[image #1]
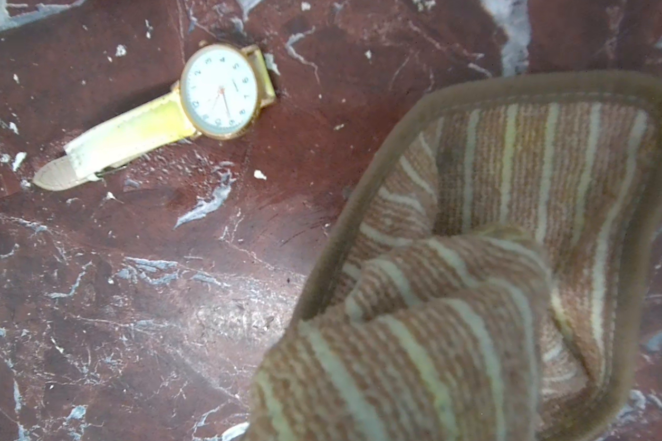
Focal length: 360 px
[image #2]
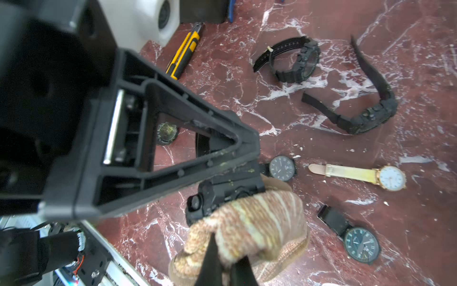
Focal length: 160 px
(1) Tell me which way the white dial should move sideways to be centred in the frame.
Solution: left
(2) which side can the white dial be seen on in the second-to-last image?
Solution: left
